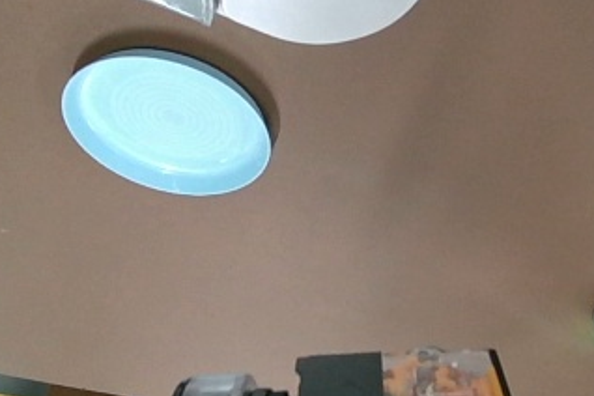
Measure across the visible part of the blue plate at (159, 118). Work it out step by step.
Real size ≈ 18.4 cm
Opposite edges: (64, 96), (269, 147)
Size in pixels = √((269 - 64)² + (147 - 96)²) = 211 px
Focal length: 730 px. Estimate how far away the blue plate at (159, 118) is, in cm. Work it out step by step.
Distance = focal length × real size / size in pixels = 730 × 18.4 / 211 = 63.7 cm
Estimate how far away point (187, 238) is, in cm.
82.7
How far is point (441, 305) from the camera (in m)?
0.915
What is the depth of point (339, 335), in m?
1.004
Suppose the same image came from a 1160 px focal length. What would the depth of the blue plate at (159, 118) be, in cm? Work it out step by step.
Distance = focal length × real size / size in pixels = 1160 × 18.4 / 211 = 101.2 cm
